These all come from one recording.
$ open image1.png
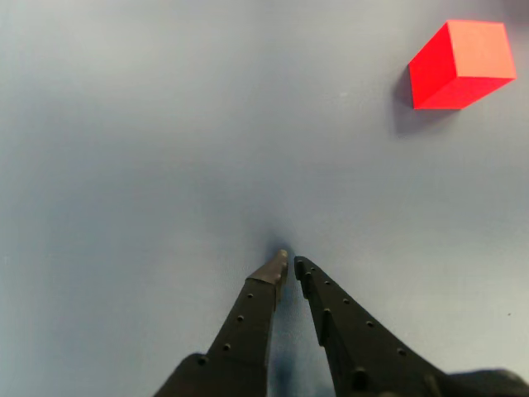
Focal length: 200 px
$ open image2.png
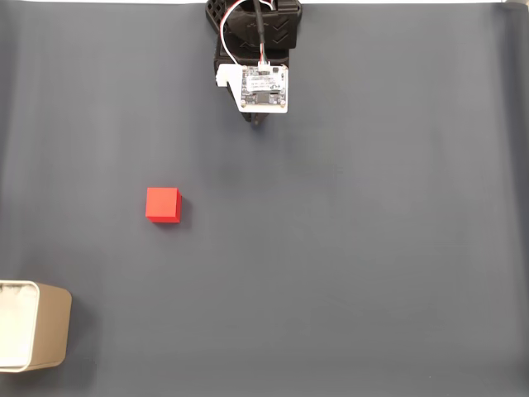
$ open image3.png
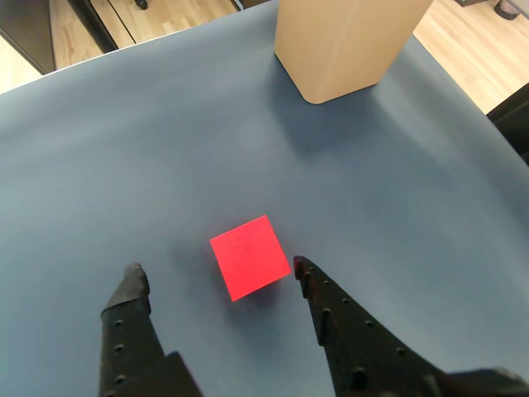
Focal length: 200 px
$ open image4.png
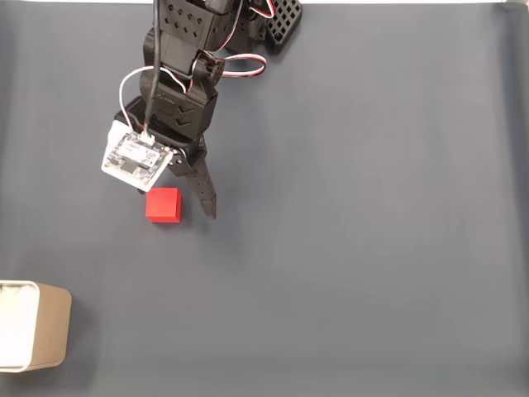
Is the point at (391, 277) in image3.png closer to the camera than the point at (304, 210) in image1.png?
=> No
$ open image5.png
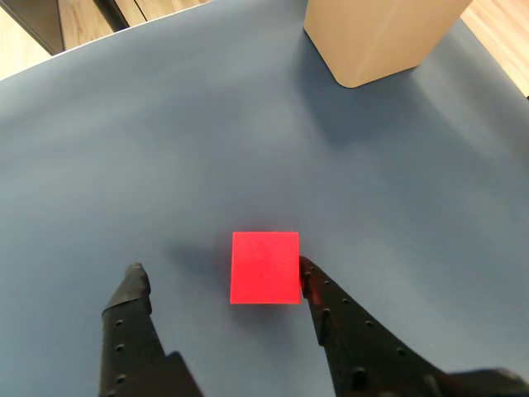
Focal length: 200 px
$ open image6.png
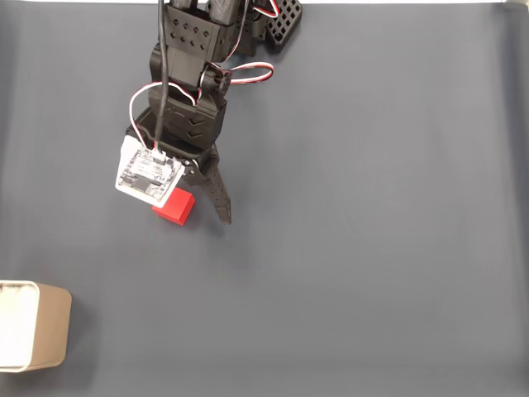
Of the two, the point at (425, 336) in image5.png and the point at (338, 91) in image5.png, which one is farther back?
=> The point at (338, 91) in image5.png
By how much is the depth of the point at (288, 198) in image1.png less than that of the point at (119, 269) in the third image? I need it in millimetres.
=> 23 mm
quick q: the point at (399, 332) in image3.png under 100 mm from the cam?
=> No
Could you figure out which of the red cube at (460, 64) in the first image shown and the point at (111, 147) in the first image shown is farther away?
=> The point at (111, 147) in the first image shown
